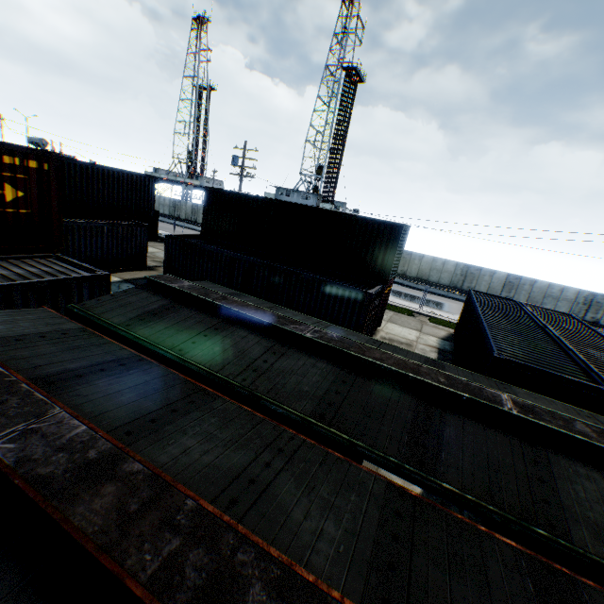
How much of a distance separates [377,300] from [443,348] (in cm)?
519

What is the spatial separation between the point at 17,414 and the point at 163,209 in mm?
55251

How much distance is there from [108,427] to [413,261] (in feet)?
119

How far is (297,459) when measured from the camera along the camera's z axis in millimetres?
2855

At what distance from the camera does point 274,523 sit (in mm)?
2135

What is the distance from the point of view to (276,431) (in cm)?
319

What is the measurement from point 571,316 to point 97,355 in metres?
21.6

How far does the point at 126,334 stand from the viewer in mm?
4660

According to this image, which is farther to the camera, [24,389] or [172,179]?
[172,179]

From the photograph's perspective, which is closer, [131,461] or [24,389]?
[131,461]

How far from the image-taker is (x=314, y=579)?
1.68m

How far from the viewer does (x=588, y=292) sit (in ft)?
95.2

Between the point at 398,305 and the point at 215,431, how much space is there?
22.7 meters

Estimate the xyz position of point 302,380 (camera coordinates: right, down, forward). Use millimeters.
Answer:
(6, 1073, 4113)

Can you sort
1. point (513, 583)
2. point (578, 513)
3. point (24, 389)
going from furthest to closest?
point (578, 513)
point (24, 389)
point (513, 583)

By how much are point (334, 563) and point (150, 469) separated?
139 cm

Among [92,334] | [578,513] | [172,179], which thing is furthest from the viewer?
[172,179]

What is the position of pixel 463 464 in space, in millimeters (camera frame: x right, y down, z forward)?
(1715, 1725, 3199)

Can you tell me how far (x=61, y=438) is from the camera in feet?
7.36

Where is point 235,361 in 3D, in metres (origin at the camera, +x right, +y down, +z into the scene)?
(-0.95, 0.86, 4.31)

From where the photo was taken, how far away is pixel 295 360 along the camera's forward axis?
177 inches

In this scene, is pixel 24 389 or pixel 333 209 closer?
pixel 24 389

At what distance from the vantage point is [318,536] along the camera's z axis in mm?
2121
